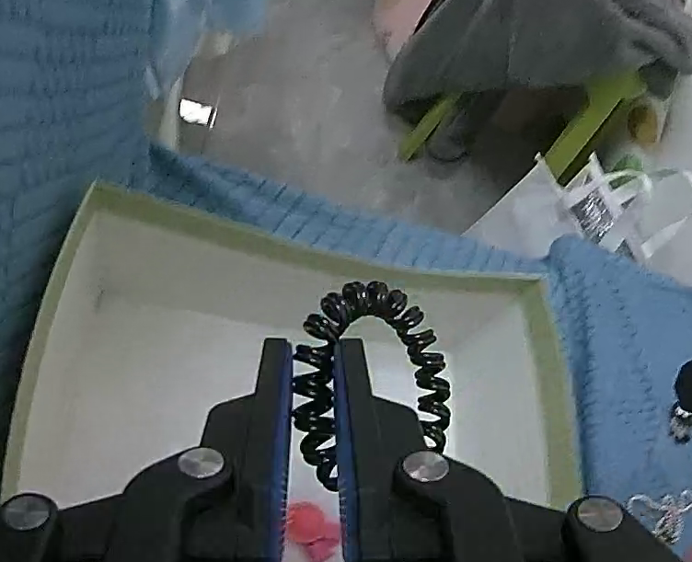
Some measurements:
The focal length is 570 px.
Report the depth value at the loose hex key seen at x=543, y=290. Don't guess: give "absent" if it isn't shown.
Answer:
absent
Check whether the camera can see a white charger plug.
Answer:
No.
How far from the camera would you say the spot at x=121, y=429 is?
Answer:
Roughly 28.8 cm.
